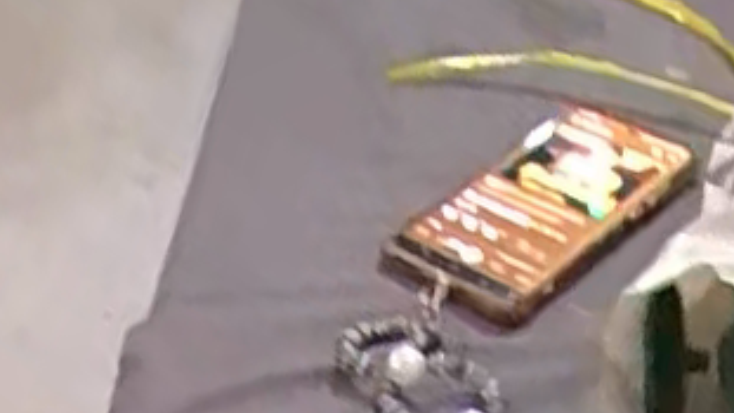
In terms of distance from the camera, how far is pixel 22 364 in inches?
59.66

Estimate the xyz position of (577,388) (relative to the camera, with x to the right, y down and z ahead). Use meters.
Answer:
(0.084, 0.073, 0.524)

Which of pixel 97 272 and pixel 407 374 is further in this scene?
pixel 97 272

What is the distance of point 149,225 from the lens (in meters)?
1.74

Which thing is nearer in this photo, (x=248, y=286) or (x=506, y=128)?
(x=248, y=286)

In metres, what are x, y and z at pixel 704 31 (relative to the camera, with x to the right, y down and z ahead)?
(0.199, -0.103, 0.761)

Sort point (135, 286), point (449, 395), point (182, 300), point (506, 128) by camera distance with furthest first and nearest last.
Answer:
1. point (135, 286)
2. point (506, 128)
3. point (182, 300)
4. point (449, 395)

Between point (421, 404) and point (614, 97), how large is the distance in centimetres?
25.4

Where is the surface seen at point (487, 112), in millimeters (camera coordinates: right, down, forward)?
(64, -50, 695)

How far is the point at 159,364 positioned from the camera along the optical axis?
21.08 inches

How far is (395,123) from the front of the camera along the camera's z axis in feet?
2.25

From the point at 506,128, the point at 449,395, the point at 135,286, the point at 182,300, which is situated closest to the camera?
the point at 449,395

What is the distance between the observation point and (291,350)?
21.24 inches

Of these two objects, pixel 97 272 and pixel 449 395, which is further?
pixel 97 272

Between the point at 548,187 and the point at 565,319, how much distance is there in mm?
83

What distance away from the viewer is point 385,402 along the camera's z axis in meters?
0.51

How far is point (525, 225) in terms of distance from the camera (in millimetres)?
595

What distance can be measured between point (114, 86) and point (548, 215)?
4.563ft

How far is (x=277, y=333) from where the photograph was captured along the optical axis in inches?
21.70

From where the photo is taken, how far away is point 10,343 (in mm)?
1549

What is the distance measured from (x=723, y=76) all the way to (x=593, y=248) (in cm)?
19.5

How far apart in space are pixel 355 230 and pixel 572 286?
109 mm

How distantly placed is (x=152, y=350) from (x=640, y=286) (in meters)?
0.21
